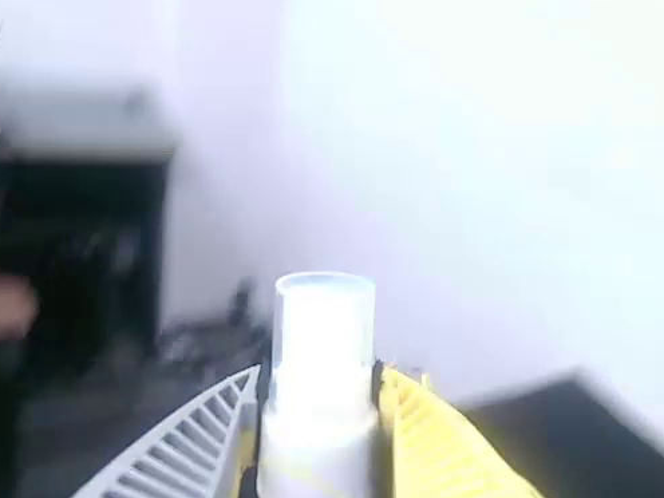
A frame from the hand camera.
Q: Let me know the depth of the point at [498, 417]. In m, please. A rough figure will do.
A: Its depth is about 0.74 m.
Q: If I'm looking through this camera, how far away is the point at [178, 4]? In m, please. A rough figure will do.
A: Looks like 1.60 m.
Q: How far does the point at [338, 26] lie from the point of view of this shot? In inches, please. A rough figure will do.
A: Roughly 49 in.
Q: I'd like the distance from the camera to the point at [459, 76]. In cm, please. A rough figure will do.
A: Maybe 97 cm.
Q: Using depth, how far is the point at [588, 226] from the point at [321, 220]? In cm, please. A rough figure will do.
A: My estimate is 68 cm.
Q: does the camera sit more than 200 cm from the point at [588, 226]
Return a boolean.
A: False
